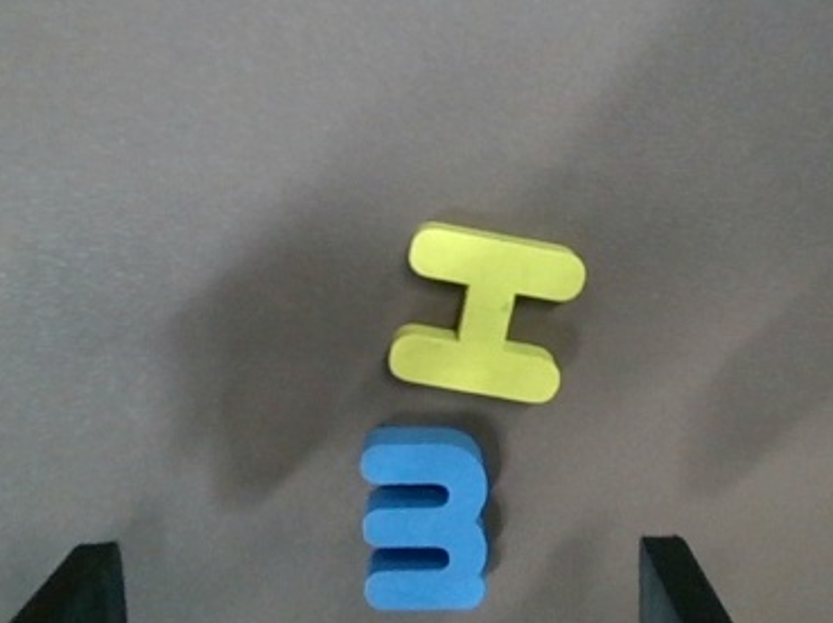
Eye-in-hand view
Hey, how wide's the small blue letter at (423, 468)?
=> It's about 2.2cm across.
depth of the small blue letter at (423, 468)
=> 16.7cm, roughly.
